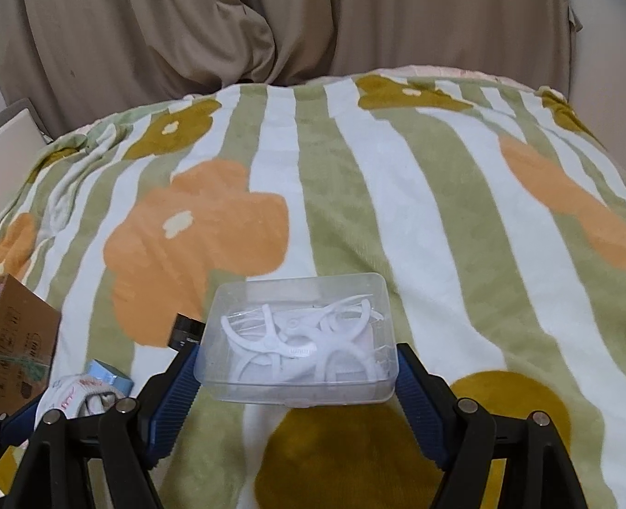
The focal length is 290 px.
[INFO] depth reading for point [171, 289]: 0.264 m
[INFO] depth reading for point [78, 189]: 0.464 m
[INFO] depth reading for point [169, 420]: 0.068 m
[INFO] depth reading for point [77, 342]: 0.234 m
[INFO] depth reading for point [268, 321]: 0.118 m
[INFO] depth reading for point [391, 56]: 0.742 m
[INFO] distance from camera to point [97, 159]: 0.554 m
